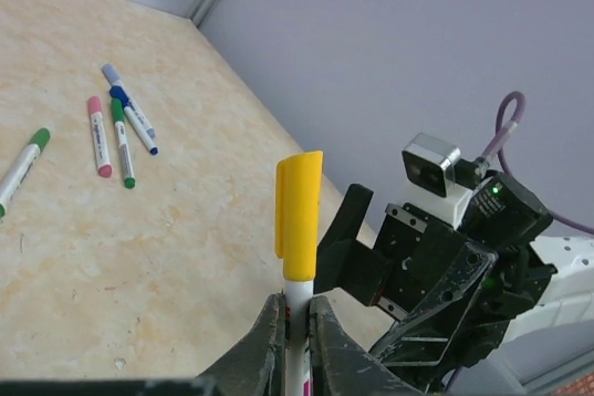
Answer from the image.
the green cap at <42, 136> or the yellow cap at <298, 194> nearer camera: yellow cap
length of the yellow cap at <298, 194> (centimeters): 4
direct distance the yellow cap at <298, 194>–the green cap at <42, 136> (centimeters): 37
